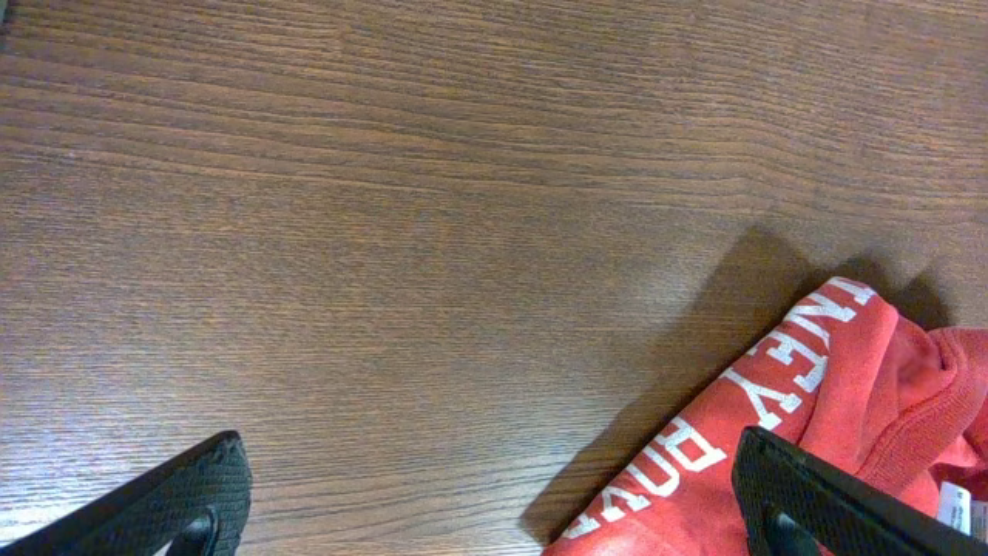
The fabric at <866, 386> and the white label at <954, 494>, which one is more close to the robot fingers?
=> The fabric.
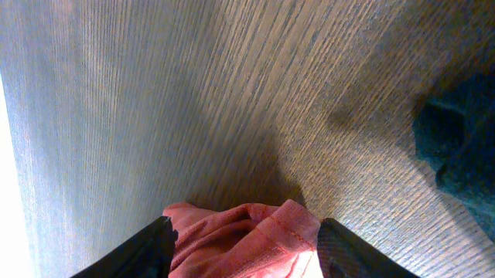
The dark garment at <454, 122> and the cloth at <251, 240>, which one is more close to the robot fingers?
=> The cloth.
